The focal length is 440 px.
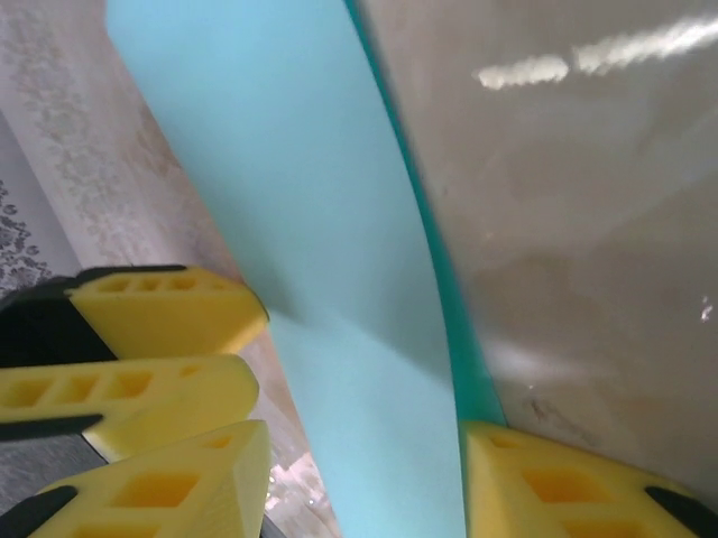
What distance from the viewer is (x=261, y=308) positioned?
14.9 cm

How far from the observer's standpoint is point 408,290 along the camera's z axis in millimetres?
88

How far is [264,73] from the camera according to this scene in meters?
0.093

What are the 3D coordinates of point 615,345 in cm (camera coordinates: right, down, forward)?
(3.6, 1.0, 6.2)

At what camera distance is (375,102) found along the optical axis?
0.074m

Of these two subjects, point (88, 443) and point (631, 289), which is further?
point (88, 443)

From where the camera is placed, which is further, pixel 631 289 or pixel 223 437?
pixel 223 437

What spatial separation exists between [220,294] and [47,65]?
0.207 m

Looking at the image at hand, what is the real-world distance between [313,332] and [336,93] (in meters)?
0.071

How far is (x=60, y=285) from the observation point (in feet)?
0.496

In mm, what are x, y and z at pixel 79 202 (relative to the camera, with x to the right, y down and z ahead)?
(-240, -61, 374)

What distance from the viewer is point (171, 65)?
124 mm

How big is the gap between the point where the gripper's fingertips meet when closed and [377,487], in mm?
61

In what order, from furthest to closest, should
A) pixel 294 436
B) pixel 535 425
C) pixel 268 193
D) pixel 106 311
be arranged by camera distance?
pixel 294 436
pixel 106 311
pixel 268 193
pixel 535 425

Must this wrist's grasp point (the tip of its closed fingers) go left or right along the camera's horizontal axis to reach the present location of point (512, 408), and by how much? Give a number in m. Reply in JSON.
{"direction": "right", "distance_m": 0.028}

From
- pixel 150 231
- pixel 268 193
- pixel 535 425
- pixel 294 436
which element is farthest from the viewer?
pixel 150 231

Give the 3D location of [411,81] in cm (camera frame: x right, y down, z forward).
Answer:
(0.8, -3.0, 6.9)

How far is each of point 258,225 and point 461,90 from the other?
0.255 ft

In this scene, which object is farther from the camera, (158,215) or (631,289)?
(158,215)

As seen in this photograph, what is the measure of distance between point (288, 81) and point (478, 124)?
0.143 ft

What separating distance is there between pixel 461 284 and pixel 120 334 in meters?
0.115

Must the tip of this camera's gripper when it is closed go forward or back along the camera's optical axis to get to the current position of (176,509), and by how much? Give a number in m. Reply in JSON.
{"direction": "back", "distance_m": 0.034}

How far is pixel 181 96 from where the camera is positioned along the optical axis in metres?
0.128

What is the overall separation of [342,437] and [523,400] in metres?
0.082

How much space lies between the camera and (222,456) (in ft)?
0.238

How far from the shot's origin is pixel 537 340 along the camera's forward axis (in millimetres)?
72

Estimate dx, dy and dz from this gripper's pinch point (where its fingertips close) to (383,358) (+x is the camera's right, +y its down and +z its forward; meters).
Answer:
(0.005, -0.015, 0.013)
